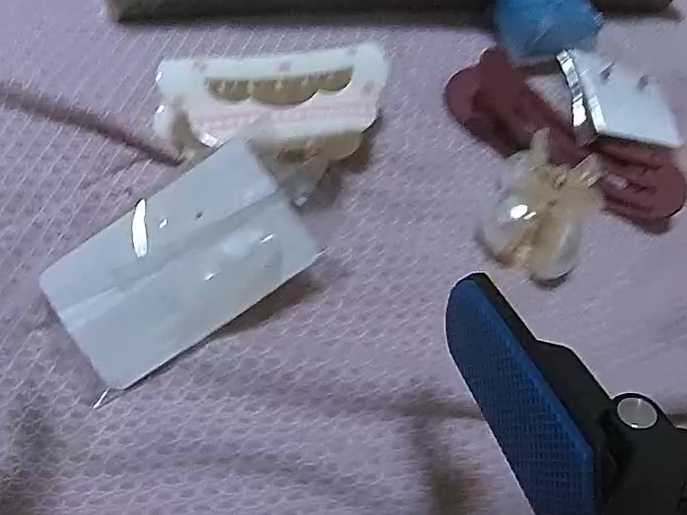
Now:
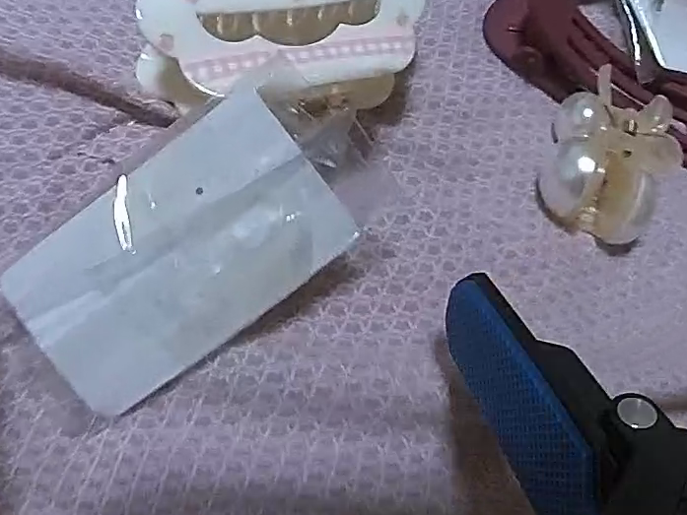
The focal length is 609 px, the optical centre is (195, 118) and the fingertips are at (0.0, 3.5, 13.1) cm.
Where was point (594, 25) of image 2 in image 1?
[542, 94]
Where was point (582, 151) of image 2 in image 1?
[517, 200]
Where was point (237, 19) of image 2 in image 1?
[235, 84]
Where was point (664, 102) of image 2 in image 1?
[597, 161]
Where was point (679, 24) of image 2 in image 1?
[625, 93]
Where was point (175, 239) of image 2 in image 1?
[179, 251]
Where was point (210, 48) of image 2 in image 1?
[213, 107]
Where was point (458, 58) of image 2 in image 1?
[419, 120]
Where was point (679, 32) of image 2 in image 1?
[624, 99]
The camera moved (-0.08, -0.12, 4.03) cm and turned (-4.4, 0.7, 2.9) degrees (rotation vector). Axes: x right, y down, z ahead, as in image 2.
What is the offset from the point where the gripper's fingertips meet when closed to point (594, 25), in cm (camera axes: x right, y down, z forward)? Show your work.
In image 1: (542, 94)
Lens distortion: too large to triangulate
Depth ≈ 18.0 cm
Right of the camera ≈ 14.2 cm
Down from the camera ≈ -3.3 cm
Offset = (right, down, depth) - fingertips = (14.2, -3.3, 18.0) - (0.0, 3.5, 13.1) = (14.2, -6.8, 4.9) cm
Between the fingers? no
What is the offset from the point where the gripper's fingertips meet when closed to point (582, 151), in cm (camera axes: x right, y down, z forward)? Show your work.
In image 1: (517, 200)
Lens distortion: too large to triangulate
Depth ≈ 13.8 cm
Right of the camera ≈ 10.3 cm
Down from the camera ≈ 0.9 cm
Offset = (right, down, depth) - fingertips = (10.3, 0.9, 13.8) - (0.0, 3.5, 13.1) = (10.3, -2.6, 0.7) cm
Between the fingers? no
